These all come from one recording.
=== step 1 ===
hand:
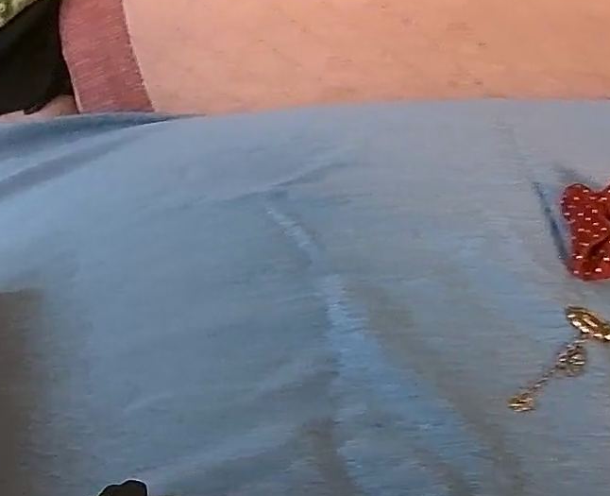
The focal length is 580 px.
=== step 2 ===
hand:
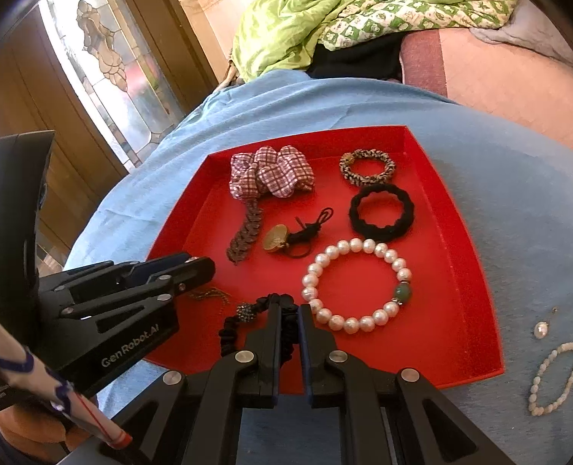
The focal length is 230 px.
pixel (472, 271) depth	10 cm
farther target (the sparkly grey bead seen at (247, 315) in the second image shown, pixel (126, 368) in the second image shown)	the sparkly grey bead seen at (247, 315) in the second image shown
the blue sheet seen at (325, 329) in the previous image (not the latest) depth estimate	28 cm
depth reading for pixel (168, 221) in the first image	38 cm
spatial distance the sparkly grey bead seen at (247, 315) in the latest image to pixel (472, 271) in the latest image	14 cm
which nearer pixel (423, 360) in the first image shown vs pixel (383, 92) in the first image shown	pixel (423, 360) in the first image shown
